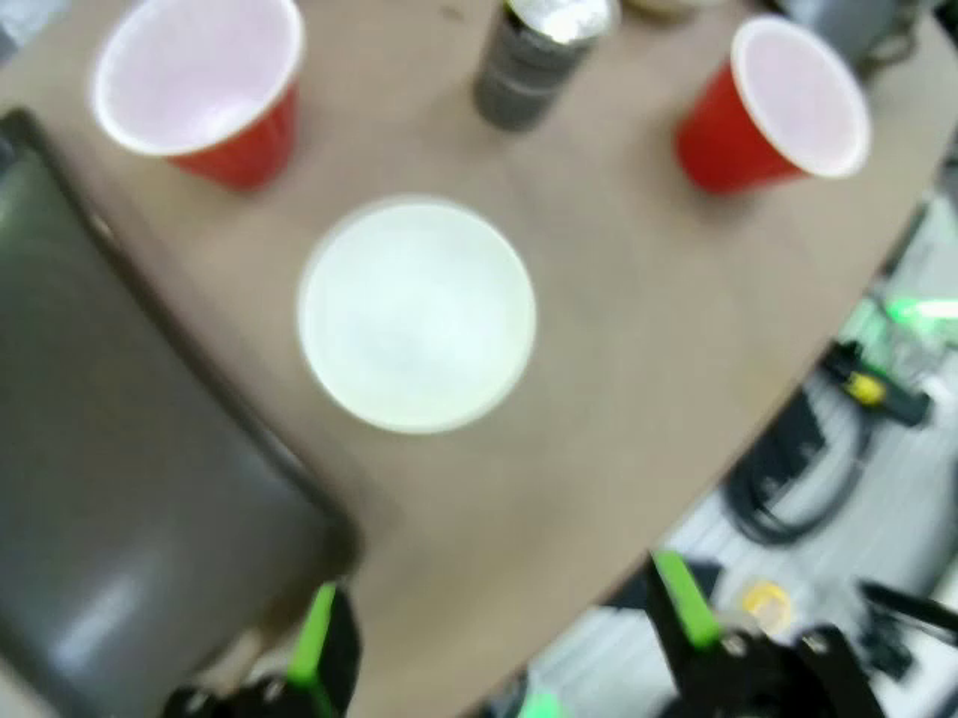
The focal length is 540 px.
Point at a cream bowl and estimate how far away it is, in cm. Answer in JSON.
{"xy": [418, 316], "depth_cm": 24.3}
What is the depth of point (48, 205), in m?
0.242
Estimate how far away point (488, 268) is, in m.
0.237
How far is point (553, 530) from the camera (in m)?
0.303
